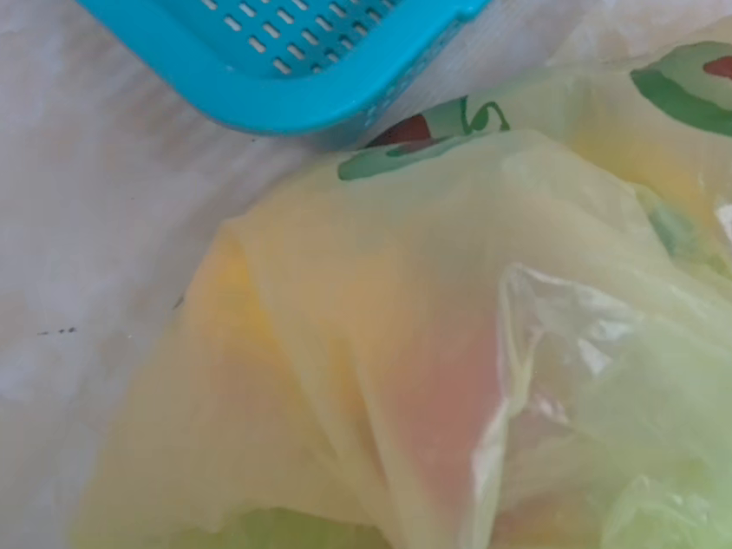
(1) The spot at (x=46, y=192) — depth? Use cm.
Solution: 26.0 centimetres
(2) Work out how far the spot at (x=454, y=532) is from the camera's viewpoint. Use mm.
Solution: 85 millimetres
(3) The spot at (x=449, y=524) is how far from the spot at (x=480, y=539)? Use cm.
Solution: 0.5 centimetres
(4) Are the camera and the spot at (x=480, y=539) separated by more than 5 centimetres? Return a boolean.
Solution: true
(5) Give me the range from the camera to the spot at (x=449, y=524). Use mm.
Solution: 86 millimetres
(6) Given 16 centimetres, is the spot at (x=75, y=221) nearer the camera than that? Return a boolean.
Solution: false
